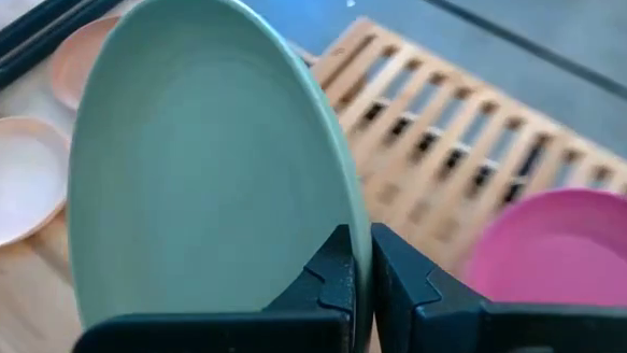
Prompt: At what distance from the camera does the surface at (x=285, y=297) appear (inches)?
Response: About 2.5 inches from the camera.

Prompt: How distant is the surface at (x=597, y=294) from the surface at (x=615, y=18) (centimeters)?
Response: Looks like 218.6 centimeters.

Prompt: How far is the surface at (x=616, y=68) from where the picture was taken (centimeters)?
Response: The depth is 159.2 centimeters.

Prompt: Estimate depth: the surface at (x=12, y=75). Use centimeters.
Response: About 54.6 centimeters from the camera.

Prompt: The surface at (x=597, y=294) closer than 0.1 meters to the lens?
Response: no

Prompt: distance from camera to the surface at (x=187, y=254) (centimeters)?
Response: Depth: 18.0 centimeters.

